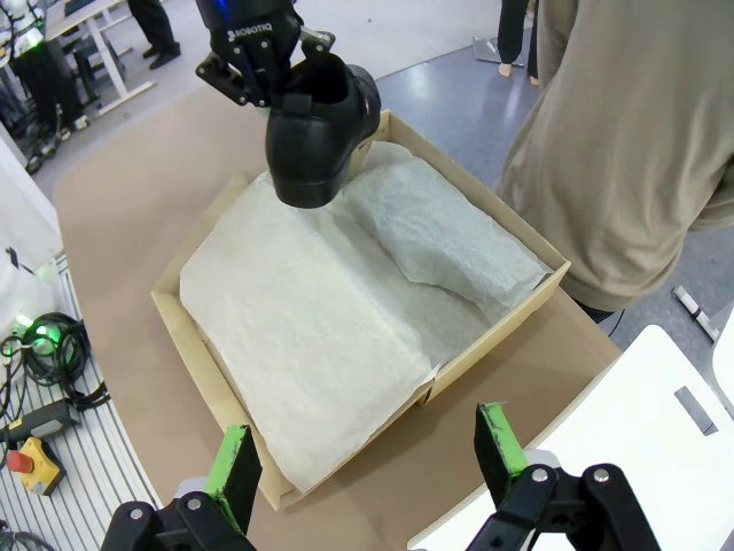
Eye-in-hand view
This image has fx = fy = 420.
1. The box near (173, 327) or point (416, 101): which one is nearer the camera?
the box near (173, 327)
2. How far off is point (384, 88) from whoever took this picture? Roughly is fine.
approx. 223 centimetres
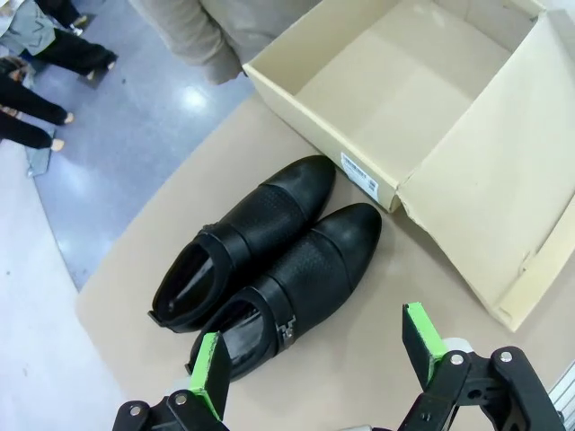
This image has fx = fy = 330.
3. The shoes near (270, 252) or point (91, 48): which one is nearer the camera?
the shoes near (270, 252)
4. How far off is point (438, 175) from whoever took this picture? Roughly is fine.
approx. 27 centimetres
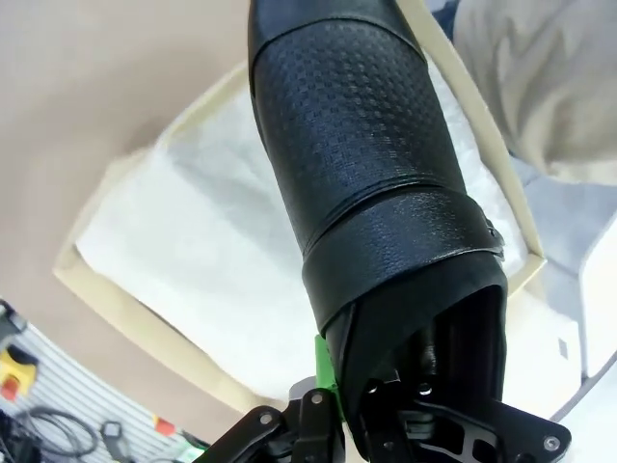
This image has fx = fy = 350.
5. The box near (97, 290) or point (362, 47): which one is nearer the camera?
point (362, 47)
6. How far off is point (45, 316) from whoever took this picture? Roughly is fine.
approx. 35 centimetres
